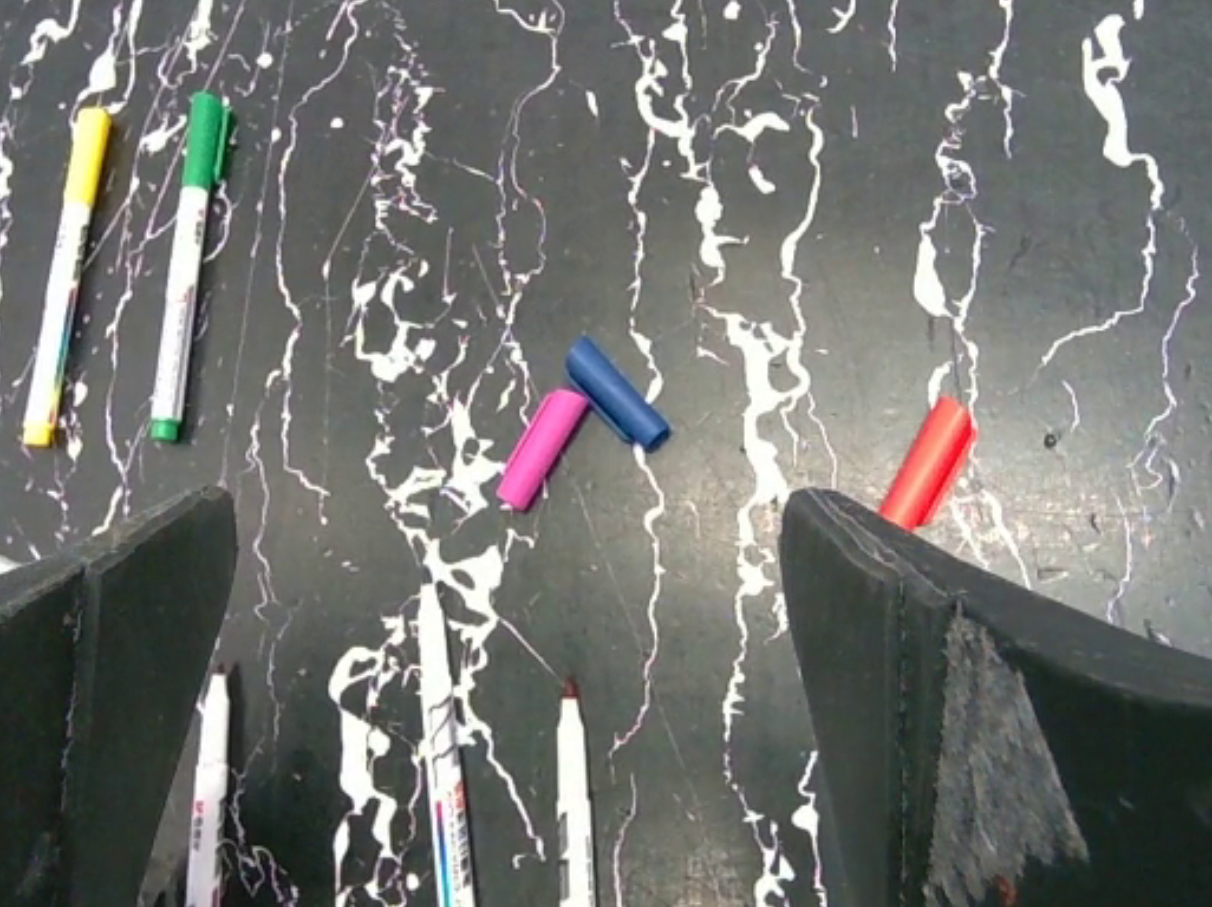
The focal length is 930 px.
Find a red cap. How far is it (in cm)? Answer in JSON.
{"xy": [927, 464], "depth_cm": 26.9}
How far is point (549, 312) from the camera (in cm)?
32.1
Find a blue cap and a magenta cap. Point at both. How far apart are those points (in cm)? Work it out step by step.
Blue cap: at (615, 393), depth ≈ 29.7 cm
Magenta cap: at (542, 447), depth ≈ 30.0 cm
Offset across the image ≈ 2.9 cm
Depth offset = 30.0 - 29.7 = 0.3 cm
Total distance = √(offset across the image² + depth offset²) = √(2.9² + 0.3²) = 2.9 cm
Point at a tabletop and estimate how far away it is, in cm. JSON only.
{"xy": [1123, 180], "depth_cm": 28.3}
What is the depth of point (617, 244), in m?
0.320
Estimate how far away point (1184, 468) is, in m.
0.261
